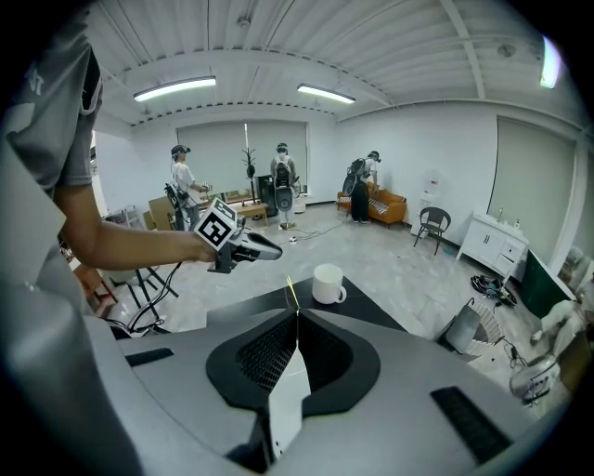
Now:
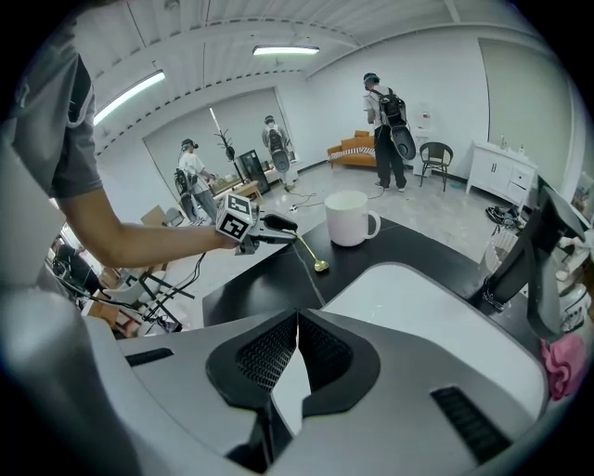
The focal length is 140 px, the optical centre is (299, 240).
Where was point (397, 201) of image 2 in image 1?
[388, 257]
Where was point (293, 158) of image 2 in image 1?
[305, 192]
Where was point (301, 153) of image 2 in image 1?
[313, 189]
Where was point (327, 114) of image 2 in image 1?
[346, 160]
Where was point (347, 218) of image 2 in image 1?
[325, 287]
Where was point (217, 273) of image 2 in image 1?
[206, 280]
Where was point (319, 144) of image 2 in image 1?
[332, 185]
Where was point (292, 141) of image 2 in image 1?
[309, 176]
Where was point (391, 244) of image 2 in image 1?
[353, 309]
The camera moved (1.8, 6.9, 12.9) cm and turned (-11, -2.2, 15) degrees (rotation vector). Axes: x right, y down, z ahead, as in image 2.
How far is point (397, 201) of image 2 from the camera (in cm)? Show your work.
Match in image 1: (388, 257)
Lens distortion: too large to triangulate
Depth by eye ≈ 163.0 cm
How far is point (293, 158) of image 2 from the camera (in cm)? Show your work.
Match in image 1: (305, 192)
Lens distortion: too large to triangulate
Depth by eye ≈ 363.3 cm
